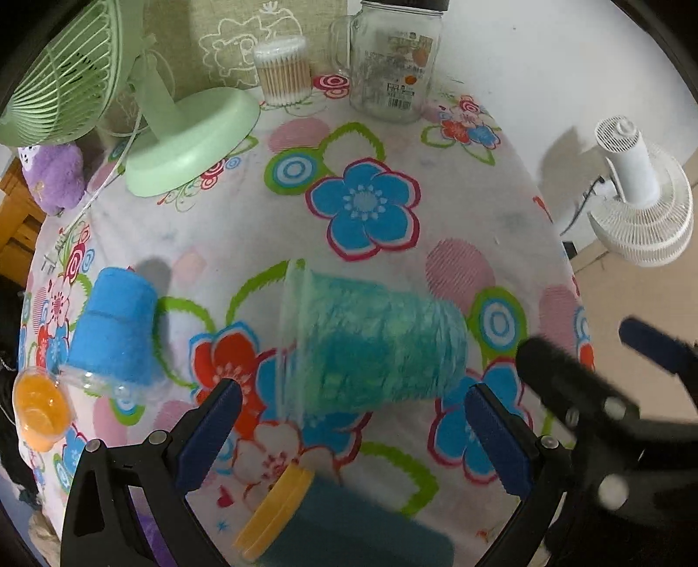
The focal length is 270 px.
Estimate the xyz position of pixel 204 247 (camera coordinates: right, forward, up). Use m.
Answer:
(-0.112, 0.179, 0.043)

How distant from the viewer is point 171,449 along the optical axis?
0.060 meters

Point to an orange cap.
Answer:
(42,410)

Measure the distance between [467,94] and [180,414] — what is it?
1.478 ft

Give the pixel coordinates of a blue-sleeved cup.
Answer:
(114, 327)

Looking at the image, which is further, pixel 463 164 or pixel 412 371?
pixel 463 164

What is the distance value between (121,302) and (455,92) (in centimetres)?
40.5

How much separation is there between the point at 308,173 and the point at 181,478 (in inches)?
8.35

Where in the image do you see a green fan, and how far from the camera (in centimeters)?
[183, 131], 19.2 centimeters

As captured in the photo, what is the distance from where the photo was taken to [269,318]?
6.47 inches

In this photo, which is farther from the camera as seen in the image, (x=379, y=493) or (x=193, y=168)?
(x=193, y=168)

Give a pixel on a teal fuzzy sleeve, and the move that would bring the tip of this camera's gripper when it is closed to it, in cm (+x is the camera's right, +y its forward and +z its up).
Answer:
(375, 345), offset (0.9, -3.3, 2.0)

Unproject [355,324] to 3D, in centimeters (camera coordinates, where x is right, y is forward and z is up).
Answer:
(0.1, 9.8, -0.8)

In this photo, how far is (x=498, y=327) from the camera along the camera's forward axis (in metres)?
0.163

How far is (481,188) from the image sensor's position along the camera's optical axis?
19.6cm

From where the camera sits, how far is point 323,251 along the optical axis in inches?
6.97

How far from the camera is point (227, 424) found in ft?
0.307

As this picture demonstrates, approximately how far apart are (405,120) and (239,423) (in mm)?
284

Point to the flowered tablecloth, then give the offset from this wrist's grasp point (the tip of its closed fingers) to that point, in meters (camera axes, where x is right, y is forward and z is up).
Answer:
(371, 210), offset (0.015, 0.056, 0.103)

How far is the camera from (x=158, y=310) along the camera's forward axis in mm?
165

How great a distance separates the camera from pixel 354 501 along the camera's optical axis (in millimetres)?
108

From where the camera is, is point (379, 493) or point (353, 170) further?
point (353, 170)
